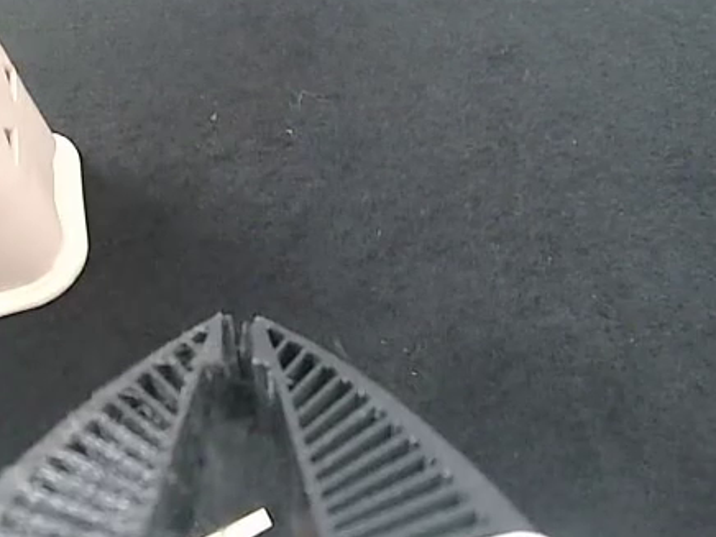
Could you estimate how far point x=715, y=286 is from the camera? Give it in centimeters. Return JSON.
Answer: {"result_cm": 20}
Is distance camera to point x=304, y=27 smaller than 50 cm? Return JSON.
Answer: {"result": true}
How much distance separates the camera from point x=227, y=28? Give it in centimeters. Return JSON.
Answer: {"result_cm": 27}
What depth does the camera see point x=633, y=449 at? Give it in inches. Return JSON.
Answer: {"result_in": 7}
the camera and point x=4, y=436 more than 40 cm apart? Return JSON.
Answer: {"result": false}
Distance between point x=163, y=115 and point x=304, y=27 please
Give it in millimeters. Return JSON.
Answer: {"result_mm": 61}
